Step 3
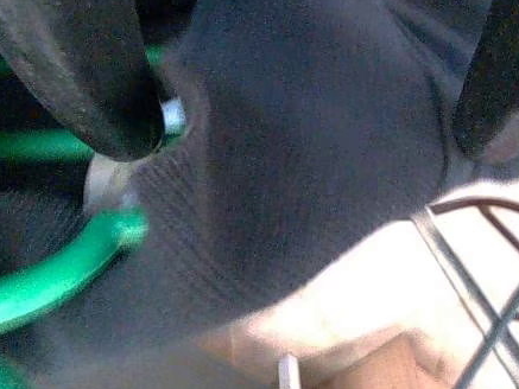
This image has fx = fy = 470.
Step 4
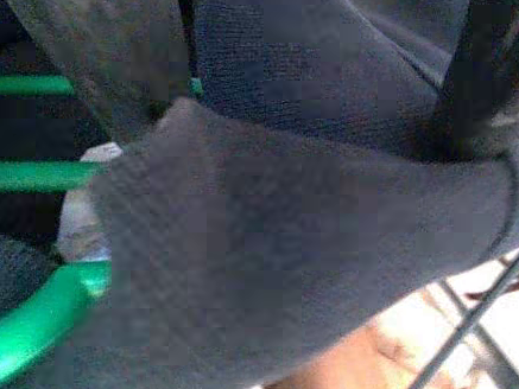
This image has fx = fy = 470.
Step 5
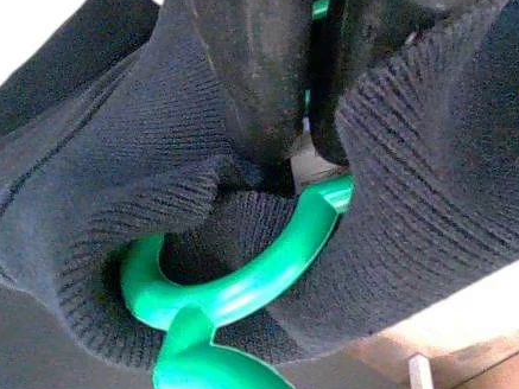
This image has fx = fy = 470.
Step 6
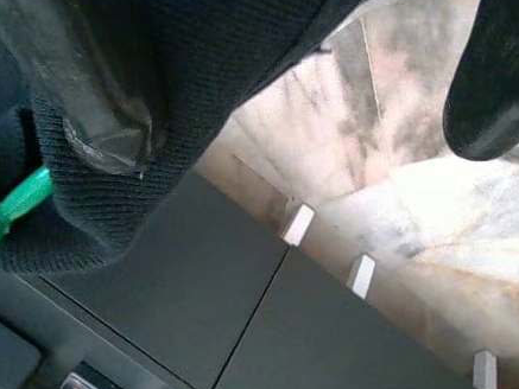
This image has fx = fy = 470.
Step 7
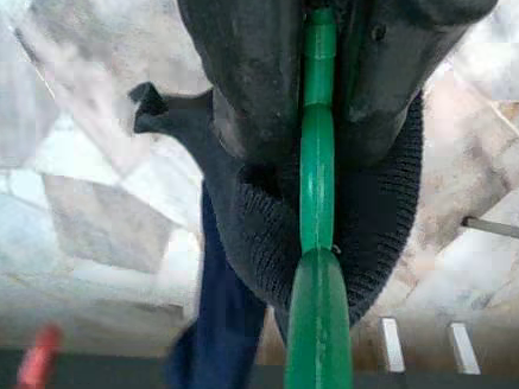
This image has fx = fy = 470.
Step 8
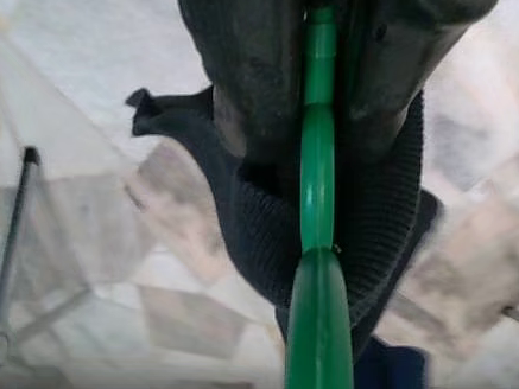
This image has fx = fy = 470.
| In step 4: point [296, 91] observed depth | 9.4 centimetres |
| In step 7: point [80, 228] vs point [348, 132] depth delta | 105.7 centimetres |
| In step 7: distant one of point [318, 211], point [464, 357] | point [464, 357] |
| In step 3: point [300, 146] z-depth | 8.7 centimetres |
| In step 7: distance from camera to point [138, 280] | 124.2 centimetres |
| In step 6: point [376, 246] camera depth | 107.1 centimetres |
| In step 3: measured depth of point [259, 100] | 9.0 centimetres |
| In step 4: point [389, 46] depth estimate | 11.2 centimetres |
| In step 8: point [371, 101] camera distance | 7.1 centimetres |
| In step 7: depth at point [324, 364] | 6.1 centimetres |
